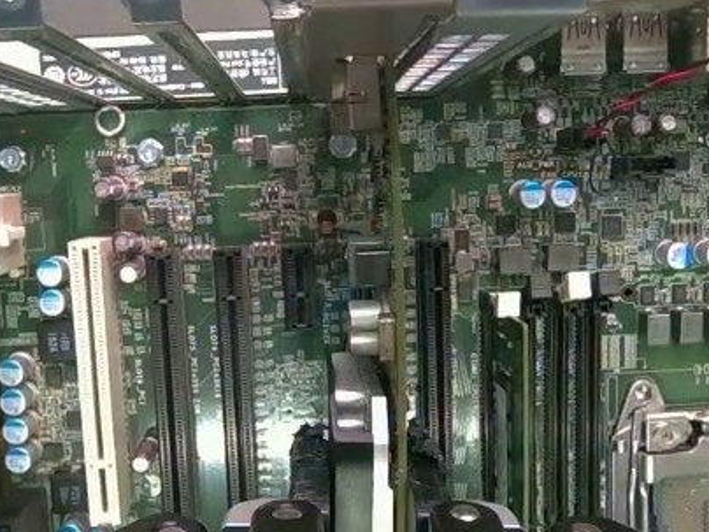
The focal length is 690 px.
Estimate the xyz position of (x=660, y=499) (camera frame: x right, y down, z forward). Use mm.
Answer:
(99, 75, 228)

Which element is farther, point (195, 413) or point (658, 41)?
point (195, 413)

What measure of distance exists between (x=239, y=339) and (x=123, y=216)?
51 millimetres

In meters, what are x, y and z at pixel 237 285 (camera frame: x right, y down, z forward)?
(-0.035, 0.006, 0.207)

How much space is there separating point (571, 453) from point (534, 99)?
4.43 inches

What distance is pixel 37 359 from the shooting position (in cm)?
21.0

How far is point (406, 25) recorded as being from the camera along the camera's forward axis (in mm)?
110

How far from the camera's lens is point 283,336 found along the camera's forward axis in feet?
0.709

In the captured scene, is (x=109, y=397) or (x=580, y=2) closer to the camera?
(x=580, y=2)

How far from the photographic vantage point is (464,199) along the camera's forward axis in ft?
0.702

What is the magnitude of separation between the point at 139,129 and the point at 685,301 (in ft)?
0.585

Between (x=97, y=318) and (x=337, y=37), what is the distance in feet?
0.406

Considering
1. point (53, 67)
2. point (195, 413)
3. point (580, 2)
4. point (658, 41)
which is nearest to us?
point (580, 2)

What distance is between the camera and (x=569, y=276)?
0.660 ft

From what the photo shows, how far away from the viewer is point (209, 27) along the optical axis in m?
0.108

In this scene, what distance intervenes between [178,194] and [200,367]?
0.054 meters

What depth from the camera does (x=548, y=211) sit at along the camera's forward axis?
0.709ft

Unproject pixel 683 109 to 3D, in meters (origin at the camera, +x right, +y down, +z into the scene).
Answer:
(0.101, -0.048, 0.214)

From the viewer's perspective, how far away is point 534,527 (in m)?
0.226

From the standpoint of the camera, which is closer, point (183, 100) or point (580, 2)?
point (580, 2)

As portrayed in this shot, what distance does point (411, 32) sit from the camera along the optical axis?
0.116 m

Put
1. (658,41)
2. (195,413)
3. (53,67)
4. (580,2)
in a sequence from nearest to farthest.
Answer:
1. (580,2)
2. (53,67)
3. (658,41)
4. (195,413)

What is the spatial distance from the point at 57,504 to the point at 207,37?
0.164 metres
